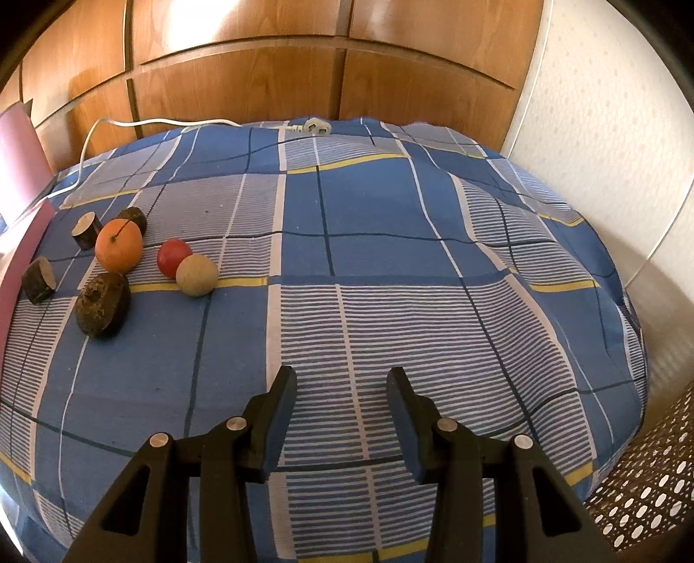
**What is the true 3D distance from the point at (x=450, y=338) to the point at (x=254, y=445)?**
4.9 inches

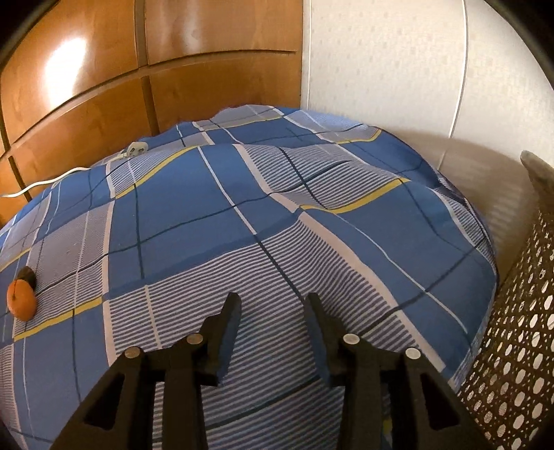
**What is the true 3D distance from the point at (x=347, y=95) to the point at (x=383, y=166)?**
9.9 inches

